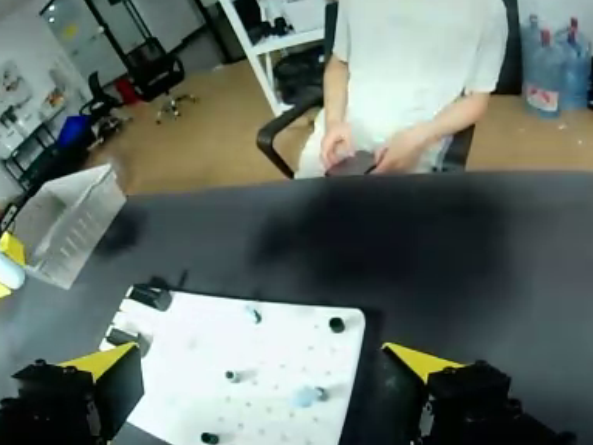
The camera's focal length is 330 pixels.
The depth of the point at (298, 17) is 5 ft.
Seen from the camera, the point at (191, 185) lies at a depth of 7 ft.
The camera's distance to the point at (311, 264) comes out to 1 ft.
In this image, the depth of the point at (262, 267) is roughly 1 ft.
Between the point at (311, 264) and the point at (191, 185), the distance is 6 ft.
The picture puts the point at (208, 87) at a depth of 11 ft.
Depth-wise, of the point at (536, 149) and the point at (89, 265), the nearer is the point at (89, 265).
